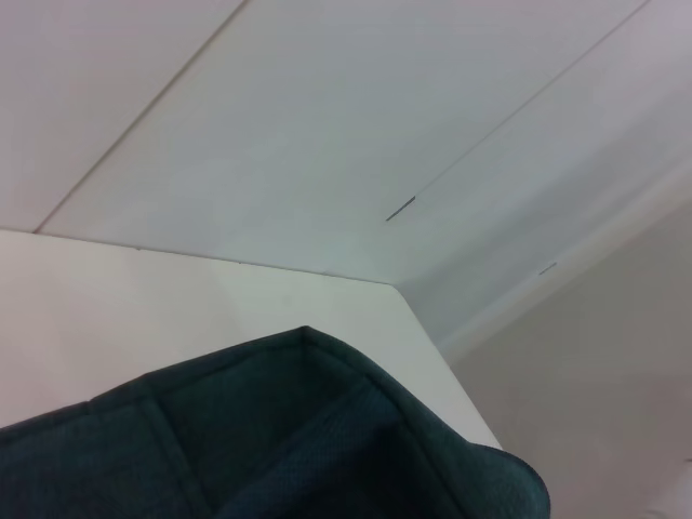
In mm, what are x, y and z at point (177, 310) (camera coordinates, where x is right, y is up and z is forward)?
(-129, -39, 529)

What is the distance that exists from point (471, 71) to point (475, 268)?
549mm

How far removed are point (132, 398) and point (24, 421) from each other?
0.059m

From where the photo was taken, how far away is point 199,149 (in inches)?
18.25

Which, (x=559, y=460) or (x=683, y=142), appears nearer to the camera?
(x=683, y=142)

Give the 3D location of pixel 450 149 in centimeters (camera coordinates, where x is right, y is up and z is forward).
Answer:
(10.9, 11.1, 64.8)

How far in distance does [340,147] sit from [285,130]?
6.9 centimetres

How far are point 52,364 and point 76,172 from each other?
12.2 cm

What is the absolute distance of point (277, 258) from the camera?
2.253 feet

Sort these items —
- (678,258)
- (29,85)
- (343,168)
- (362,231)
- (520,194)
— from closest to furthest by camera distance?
1. (29,85)
2. (343,168)
3. (362,231)
4. (520,194)
5. (678,258)

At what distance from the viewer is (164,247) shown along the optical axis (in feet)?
1.824

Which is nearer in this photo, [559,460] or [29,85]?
[29,85]

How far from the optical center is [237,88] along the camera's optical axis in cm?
42.7

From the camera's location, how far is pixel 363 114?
522 mm

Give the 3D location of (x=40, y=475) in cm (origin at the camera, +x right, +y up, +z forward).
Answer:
(-14.8, -10.6, 33.0)

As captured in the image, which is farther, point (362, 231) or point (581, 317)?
point (581, 317)

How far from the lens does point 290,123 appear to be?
0.486 meters

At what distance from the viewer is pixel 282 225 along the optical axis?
62.4cm

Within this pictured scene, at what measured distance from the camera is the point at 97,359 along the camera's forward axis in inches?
16.98

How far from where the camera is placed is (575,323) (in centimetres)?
144.5

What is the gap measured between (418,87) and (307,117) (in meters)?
0.099

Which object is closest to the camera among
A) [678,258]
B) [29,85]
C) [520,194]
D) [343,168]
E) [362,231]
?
[29,85]

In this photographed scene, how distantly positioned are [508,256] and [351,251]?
1.352 ft
